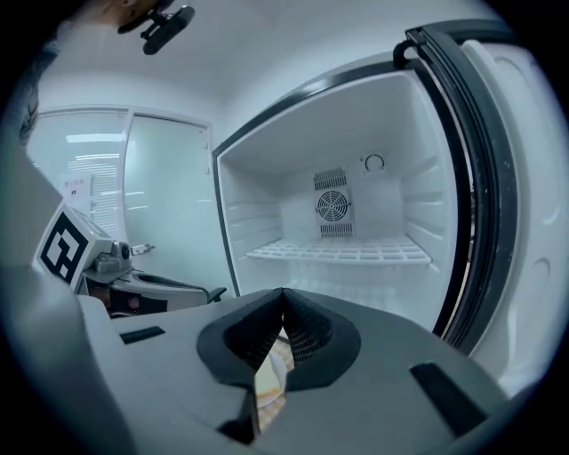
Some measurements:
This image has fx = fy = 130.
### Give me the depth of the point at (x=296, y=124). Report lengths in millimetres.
roughly 193 millimeters

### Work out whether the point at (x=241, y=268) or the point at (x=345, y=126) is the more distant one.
the point at (x=241, y=268)

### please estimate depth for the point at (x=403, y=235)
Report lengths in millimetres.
roughly 244 millimeters

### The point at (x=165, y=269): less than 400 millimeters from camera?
no

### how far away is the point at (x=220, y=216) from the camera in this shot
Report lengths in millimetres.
roughly 293 millimeters

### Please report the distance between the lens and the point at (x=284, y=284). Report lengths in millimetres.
roughly 430 millimeters

